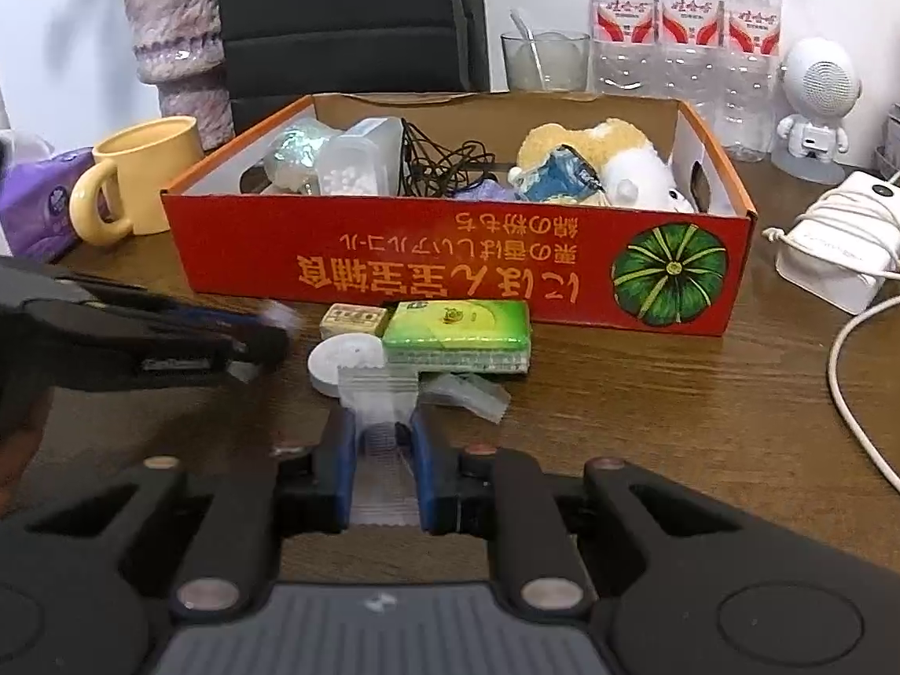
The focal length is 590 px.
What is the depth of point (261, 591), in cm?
5.7
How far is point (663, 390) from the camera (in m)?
0.249
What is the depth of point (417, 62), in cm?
49.7
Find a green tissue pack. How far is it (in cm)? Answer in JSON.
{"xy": [457, 335], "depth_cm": 25.9}
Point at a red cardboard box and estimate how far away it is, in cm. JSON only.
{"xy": [383, 261], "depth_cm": 31.0}
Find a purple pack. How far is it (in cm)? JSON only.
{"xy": [41, 206], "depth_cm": 41.9}
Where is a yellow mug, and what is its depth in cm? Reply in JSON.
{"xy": [139, 178], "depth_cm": 43.9}
